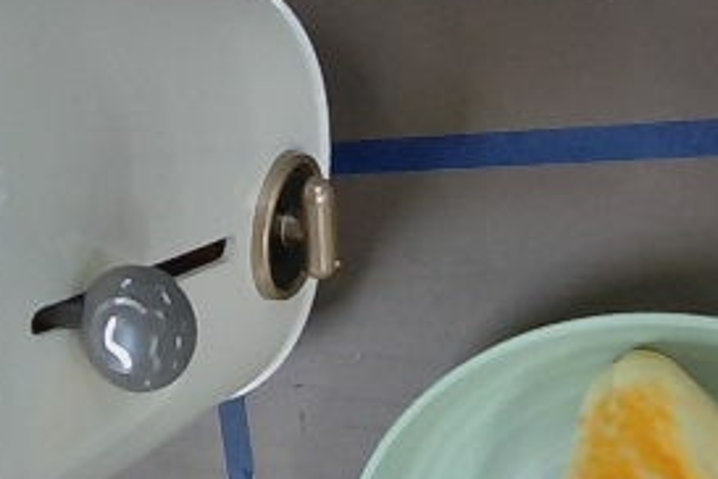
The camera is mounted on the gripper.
Input: Can you estimate how wide the grey round knob @ column 140, row 317 actually is? (in cm) Just the number.
Output: 2.3
Input: If I'm looking through this camera, how far away is the grey round knob @ column 140, row 317? (in cm) Just the number.
Output: 23.8
